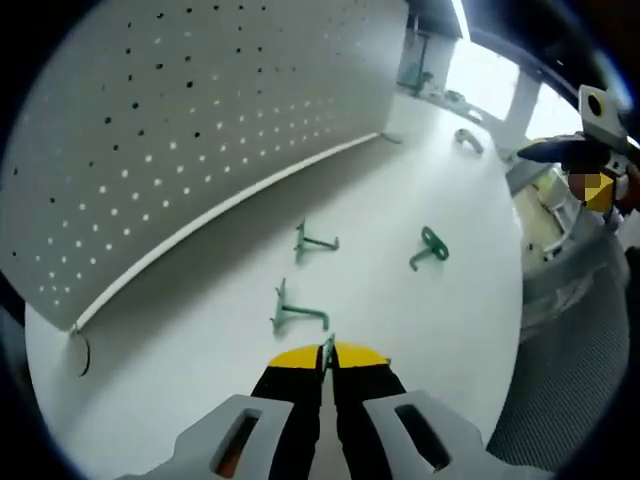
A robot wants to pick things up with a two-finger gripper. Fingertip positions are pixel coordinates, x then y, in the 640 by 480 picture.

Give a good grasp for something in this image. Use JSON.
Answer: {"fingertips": [[406, 224], [457, 271]]}

